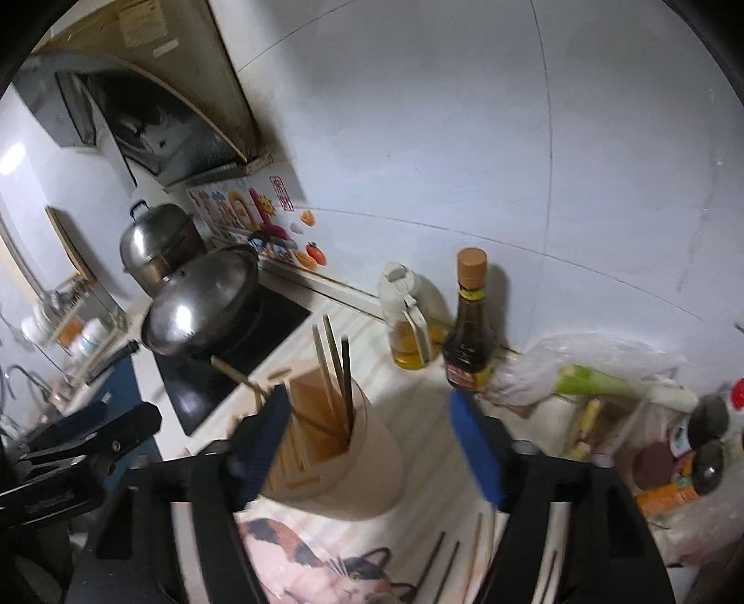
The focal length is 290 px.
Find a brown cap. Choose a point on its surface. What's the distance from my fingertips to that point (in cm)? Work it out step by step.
Where the fingertips would meet: pixel (372, 392), depth ≈ 12.9 cm
Brown cap: pixel (471, 259), depth ≈ 28.6 cm
Ahead = object depth - fingertip depth = 28.6 - 12.9 = 15.7 cm
Right of the fingertips ≈ 10.5 cm
Down from the fingertips ≈ -9.3 cm
Total distance = sqrt(ahead^2 + right^2 + down^2) = sqrt(15.7^2 + 10.5^2 + (-9.3)^2) = 21.1 cm
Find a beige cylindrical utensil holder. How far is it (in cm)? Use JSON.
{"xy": [357, 483], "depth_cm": 22.8}
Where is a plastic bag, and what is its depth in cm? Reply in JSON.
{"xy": [523, 380], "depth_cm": 36.9}
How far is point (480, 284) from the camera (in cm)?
29.7
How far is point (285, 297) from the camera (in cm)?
72.2
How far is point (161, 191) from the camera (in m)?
0.876
